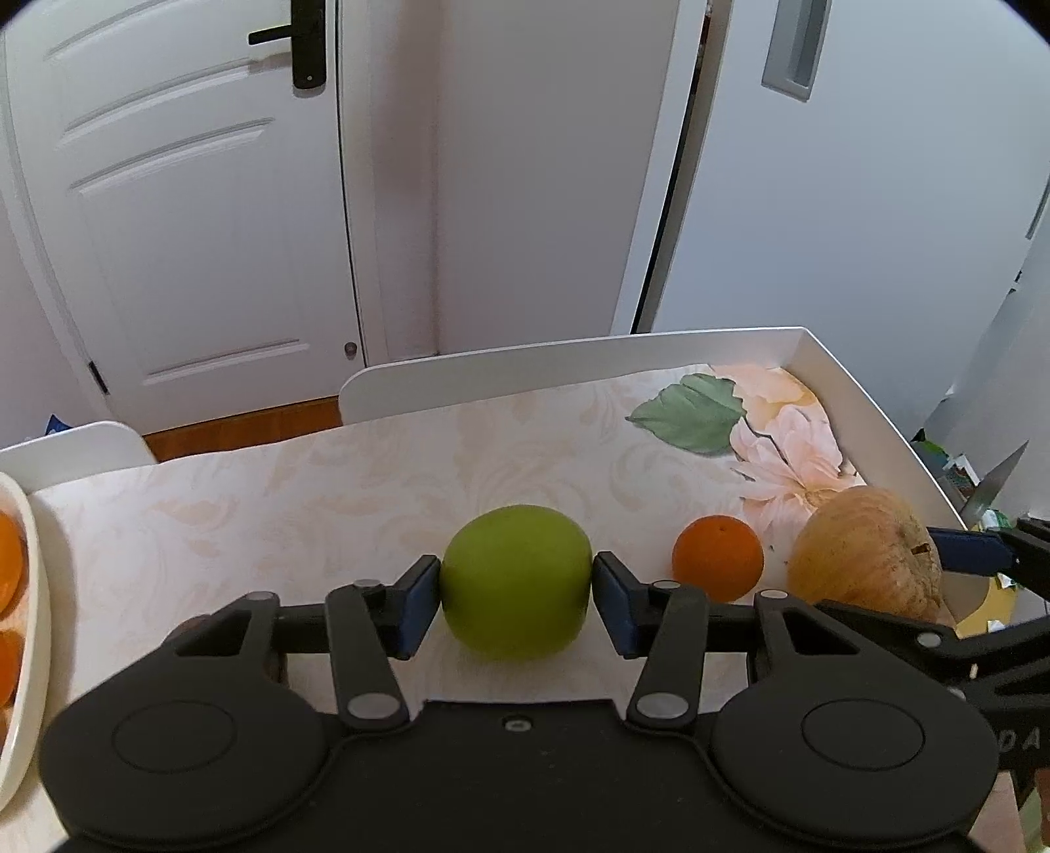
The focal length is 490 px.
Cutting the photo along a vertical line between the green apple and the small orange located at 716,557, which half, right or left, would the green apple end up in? left
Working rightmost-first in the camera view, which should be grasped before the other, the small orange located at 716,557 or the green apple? the small orange
